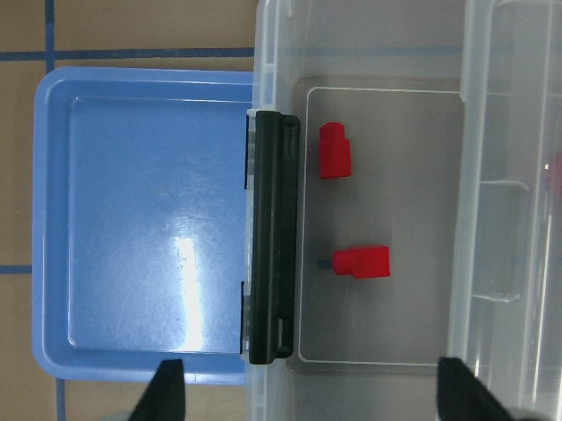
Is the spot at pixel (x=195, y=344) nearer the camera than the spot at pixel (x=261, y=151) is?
no

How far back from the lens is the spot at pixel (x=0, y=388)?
0.472 m

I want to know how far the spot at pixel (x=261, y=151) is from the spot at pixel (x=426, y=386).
0.344 m

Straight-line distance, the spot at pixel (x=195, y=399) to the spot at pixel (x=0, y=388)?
0.225 m

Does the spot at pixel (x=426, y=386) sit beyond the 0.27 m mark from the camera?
yes

